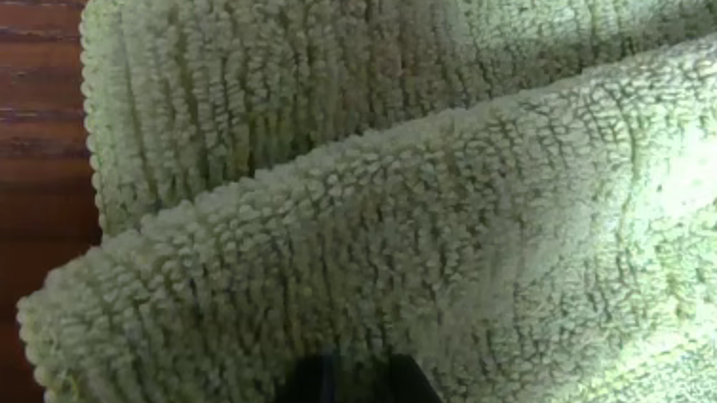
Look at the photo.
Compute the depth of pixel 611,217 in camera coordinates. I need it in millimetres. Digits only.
107
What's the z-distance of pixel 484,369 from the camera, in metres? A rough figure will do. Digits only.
0.10
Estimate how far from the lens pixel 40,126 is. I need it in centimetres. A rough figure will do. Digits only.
9
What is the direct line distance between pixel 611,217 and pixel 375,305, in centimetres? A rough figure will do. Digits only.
4
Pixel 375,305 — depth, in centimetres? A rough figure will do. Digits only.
10
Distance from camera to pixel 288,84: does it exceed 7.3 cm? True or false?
true
